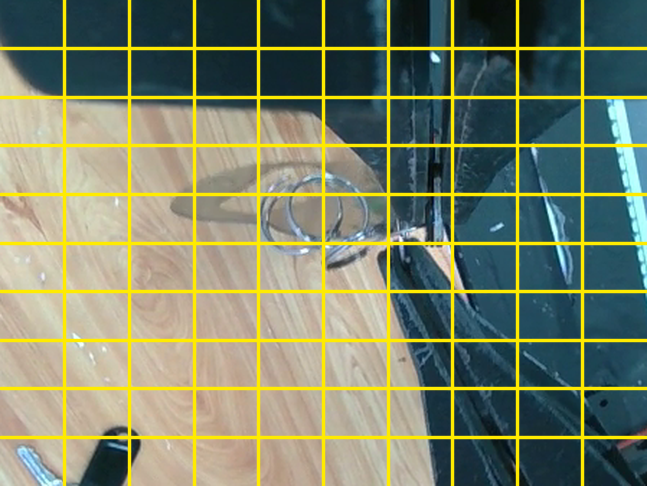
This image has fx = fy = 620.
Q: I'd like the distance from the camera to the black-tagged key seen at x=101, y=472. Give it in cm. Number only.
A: 37.0
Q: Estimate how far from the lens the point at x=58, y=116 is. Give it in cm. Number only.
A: 33.1
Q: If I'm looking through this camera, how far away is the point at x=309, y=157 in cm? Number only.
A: 35.0
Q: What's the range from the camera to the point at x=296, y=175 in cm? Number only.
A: 35.1
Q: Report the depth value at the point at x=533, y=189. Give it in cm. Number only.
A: 36.6
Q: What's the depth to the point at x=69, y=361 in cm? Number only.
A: 35.8
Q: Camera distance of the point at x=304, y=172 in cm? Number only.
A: 35.1
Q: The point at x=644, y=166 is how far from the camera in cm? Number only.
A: 37.1
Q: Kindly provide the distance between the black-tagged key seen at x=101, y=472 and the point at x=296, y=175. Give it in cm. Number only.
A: 20.2
